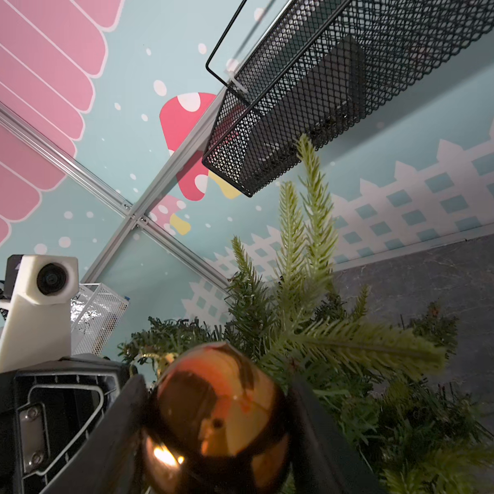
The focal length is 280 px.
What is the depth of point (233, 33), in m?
0.406
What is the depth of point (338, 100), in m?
0.245
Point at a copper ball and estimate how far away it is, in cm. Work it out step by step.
Position in the image: (214, 431)
Edge pixels: (146, 418), (286, 417)
Apparent size = sqrt((286 - 146)^2 + (418 - 417)^2) = 140 px
True size ≈ 3.9 cm
Distance = focal length * true size / apparent size = 280 * 3.9 / 140 = 7.8 cm
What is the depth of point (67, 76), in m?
0.588
